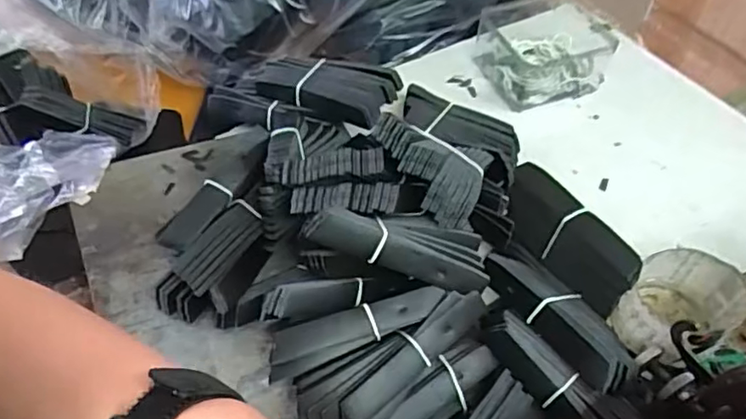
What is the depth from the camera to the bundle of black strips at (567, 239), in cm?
43.1
